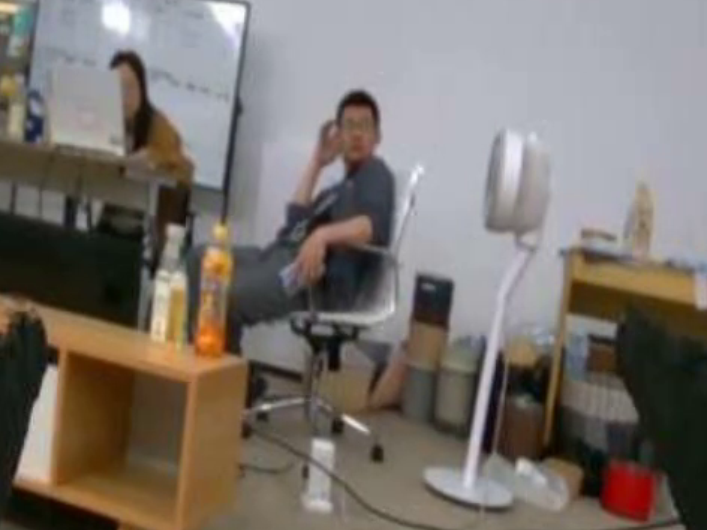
distance camera the low wooden cabinet seen at column 126, row 407
No need to be exact. Don't use digits. -> one hundred sixty-four centimetres
Tell me the distance between the camera and point column 48, row 253. No need to be exact. Don't use digits. -> one hundred seventy-three centimetres
Who's farther from the camera here, point column 219, row 39 or point column 168, row 183? -> point column 219, row 39
Tell me the distance between the camera and point column 409, row 26. No need to be exact. Don't use digits. -> four hundred fifty centimetres
What distance is point column 355, row 331 from the camera at? No need to be exact. Don't use digits. -> two hundred eighty-six centimetres
For this image, determine the depth of point column 280, row 355. No need to be exact. Don't use digits. -> four hundred forty-seven centimetres
please estimate depth for point column 700, row 45
No need to be exact. Don't use digits. -> four hundred twenty-three centimetres
